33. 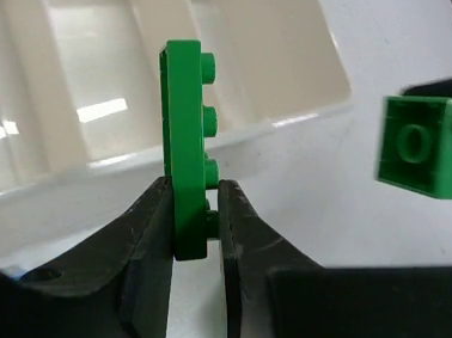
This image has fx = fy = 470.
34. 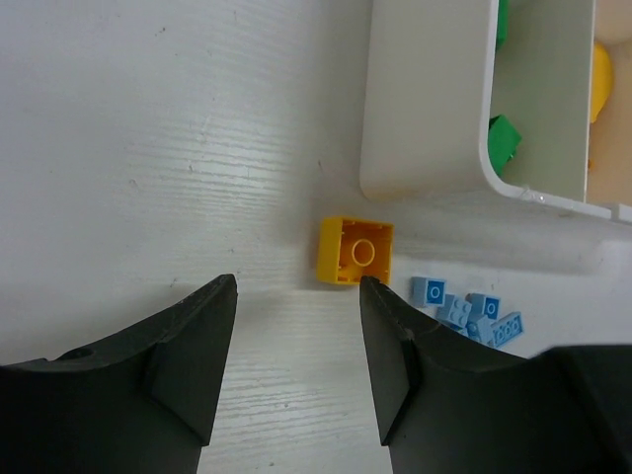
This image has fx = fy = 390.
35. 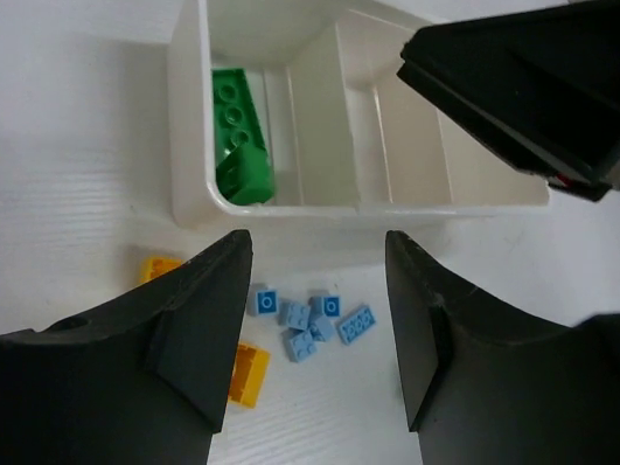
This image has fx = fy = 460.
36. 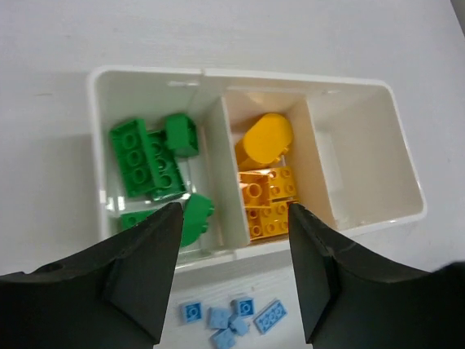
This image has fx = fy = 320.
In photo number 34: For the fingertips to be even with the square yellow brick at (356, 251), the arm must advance 33 mm.
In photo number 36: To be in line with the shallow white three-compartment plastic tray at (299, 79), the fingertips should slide 47 mm to the right.
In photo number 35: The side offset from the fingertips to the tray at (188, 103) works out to 71 mm to the left.
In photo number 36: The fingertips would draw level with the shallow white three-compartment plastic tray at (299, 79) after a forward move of 156 mm.
